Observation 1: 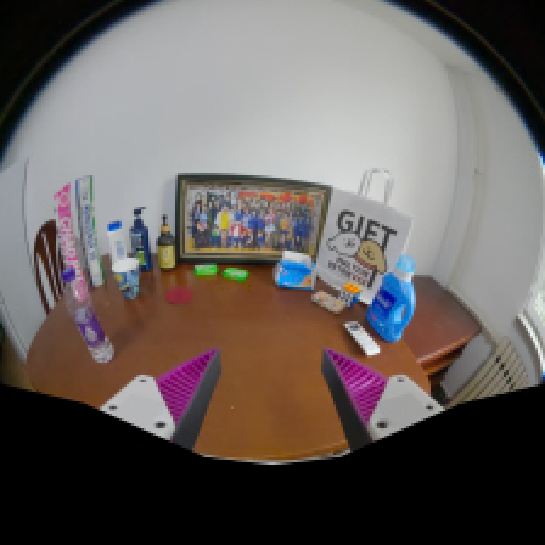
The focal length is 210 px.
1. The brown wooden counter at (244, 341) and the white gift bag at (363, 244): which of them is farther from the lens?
the white gift bag
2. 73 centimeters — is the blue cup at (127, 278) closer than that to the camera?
yes
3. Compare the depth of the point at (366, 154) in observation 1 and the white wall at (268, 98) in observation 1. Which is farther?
the point at (366, 154) in observation 1
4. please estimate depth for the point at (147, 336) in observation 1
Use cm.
44.4 centimeters
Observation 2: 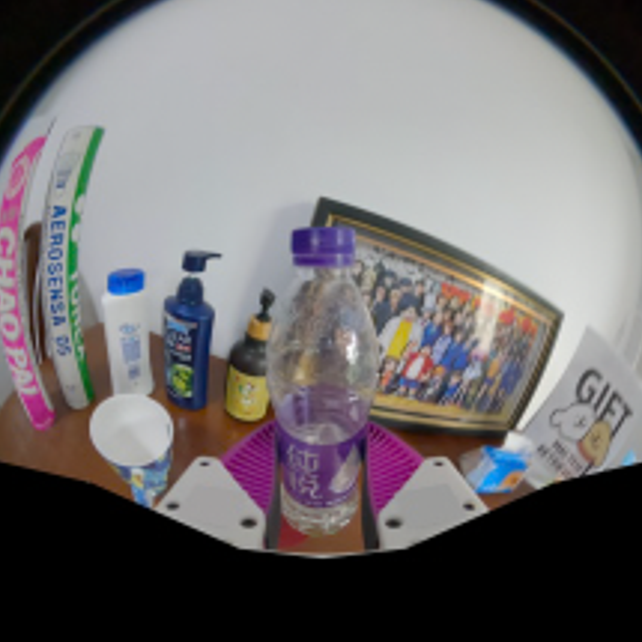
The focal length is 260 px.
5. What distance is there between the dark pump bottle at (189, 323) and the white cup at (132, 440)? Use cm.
16.2 centimeters
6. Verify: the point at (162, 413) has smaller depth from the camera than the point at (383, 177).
yes
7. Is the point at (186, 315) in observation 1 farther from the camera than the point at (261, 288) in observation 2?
yes
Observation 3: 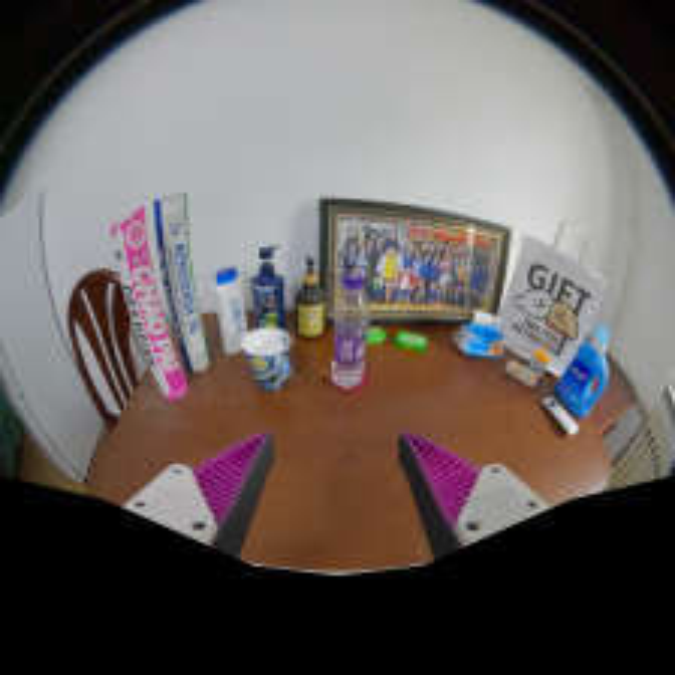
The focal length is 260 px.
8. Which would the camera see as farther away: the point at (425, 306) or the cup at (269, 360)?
the point at (425, 306)
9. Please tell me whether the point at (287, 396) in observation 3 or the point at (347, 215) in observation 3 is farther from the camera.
the point at (347, 215) in observation 3
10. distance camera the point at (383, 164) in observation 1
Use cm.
81.7 centimeters
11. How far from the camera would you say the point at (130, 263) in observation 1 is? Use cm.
55.8 centimeters
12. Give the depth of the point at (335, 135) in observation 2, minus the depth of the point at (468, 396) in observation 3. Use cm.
-17.2 centimeters
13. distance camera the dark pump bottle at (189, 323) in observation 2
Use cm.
29.8 centimeters
